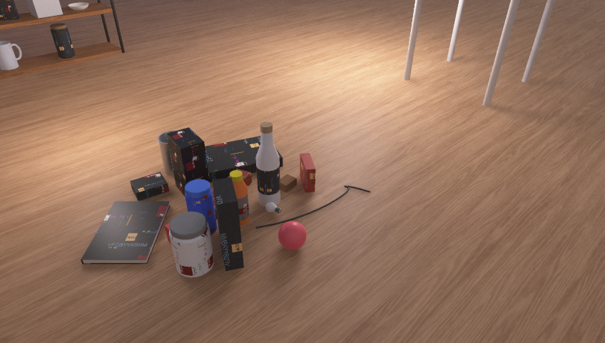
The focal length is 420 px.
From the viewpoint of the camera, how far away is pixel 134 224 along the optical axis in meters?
1.027

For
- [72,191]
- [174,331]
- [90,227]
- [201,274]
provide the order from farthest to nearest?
[72,191], [90,227], [201,274], [174,331]

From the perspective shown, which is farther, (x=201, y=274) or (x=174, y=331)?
(x=201, y=274)

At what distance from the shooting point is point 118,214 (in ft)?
3.479

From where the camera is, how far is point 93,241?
3.199ft

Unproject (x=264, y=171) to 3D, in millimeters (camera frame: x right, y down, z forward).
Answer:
(-96, 1, 1053)

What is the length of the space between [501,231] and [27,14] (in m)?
2.158

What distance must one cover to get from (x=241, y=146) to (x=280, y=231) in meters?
0.440

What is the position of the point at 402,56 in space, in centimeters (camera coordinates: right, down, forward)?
(52.3, -60.1, 217.4)

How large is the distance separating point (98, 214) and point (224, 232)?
42.8cm

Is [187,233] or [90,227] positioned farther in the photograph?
[90,227]

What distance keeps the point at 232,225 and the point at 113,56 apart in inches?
64.73

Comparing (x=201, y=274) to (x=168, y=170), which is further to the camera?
(x=168, y=170)

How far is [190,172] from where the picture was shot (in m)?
1.082

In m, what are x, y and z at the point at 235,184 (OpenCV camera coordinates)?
(-0.159, 0.030, 0.991)

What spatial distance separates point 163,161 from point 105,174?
0.598 ft

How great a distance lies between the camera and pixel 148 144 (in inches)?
54.38

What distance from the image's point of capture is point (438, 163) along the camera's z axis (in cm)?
130.3

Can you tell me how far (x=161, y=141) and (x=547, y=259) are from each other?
1029mm

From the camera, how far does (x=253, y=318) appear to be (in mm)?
822

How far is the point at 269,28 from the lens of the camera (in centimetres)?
257.8

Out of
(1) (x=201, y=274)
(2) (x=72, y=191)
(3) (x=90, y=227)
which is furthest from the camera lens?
(2) (x=72, y=191)

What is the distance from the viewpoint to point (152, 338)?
2.567ft
